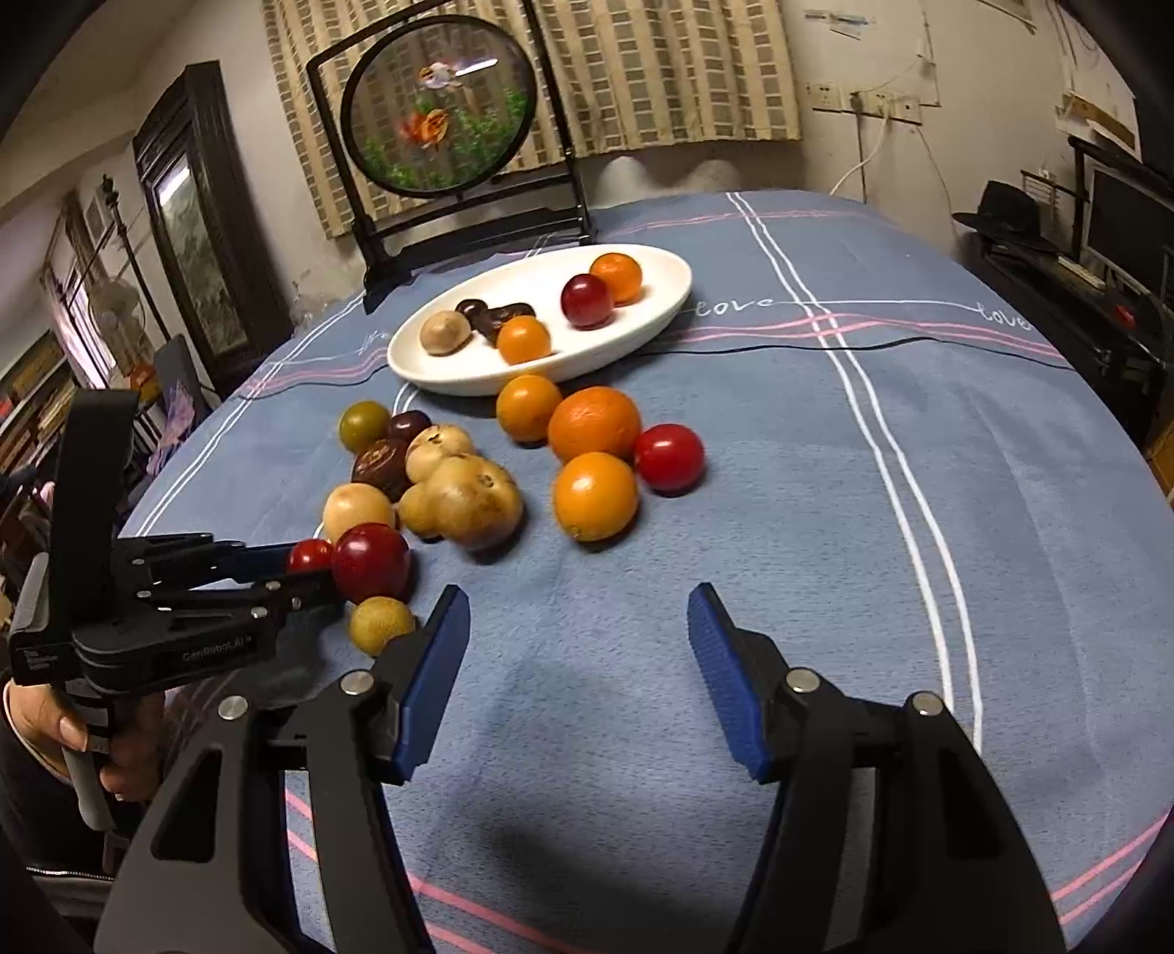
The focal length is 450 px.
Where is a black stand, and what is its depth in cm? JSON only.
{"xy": [389, 269], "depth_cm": 62.7}
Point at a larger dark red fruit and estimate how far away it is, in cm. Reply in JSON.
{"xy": [373, 558], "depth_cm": 17.6}
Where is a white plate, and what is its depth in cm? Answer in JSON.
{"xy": [536, 279], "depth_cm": 43.0}
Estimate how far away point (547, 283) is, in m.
0.424
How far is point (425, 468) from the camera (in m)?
0.224
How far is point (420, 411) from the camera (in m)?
0.278
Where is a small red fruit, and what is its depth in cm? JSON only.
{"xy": [670, 455], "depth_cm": 19.2}
